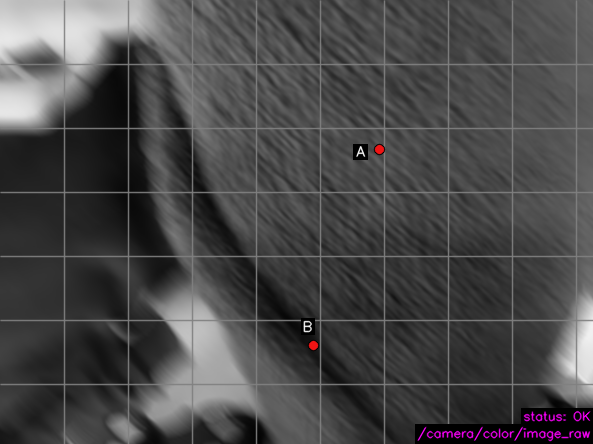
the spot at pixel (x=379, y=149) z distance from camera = 3 inches
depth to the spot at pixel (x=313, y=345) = 4 inches
